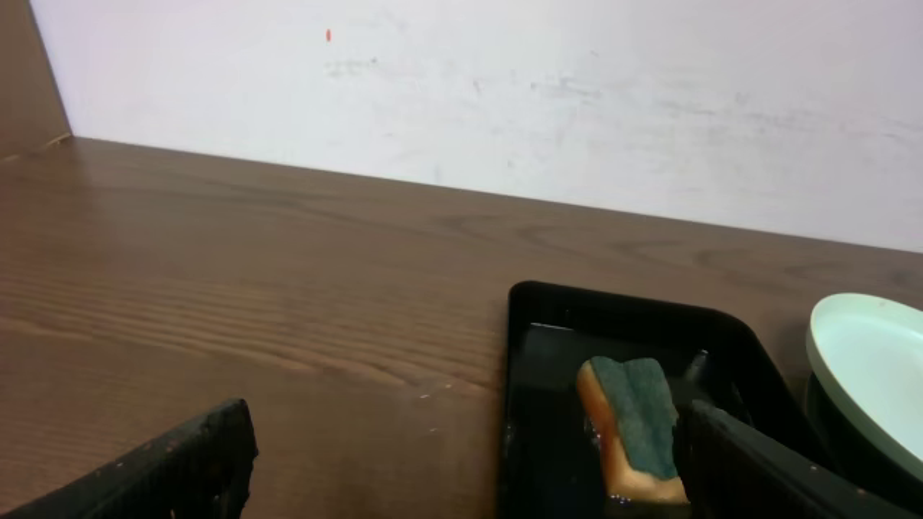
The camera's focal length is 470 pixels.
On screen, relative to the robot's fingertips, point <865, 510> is lower.
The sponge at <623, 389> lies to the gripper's right.
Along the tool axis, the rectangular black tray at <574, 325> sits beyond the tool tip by 248 millimeters.
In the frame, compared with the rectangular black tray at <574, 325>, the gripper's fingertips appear lower.
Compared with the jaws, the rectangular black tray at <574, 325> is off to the right.
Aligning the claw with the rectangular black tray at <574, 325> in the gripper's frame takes 89 millimeters to the right and 142 millimeters down.
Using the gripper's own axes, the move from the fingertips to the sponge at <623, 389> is 100 millimeters to the right, 129 millimeters down and 157 millimeters forward.
